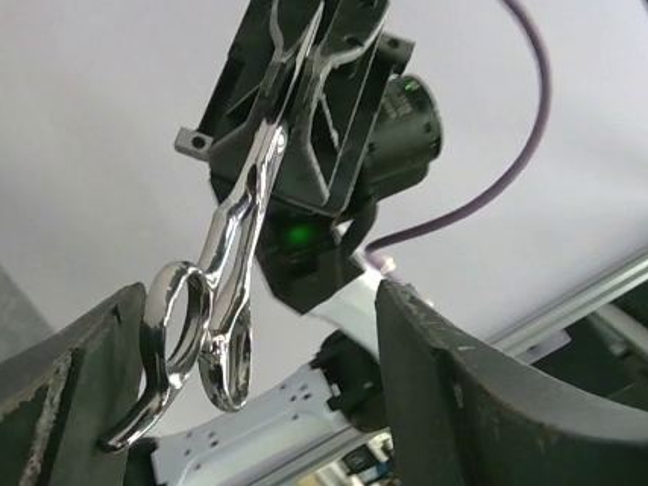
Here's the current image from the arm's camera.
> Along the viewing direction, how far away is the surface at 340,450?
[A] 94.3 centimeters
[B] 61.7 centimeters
A
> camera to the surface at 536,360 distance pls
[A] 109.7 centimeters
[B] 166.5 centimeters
A
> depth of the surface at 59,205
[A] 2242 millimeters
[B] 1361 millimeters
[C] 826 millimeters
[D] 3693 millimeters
C
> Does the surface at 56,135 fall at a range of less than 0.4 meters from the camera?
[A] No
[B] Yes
A
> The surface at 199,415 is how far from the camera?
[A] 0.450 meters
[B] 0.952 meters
B
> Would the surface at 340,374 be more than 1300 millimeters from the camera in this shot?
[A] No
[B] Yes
A
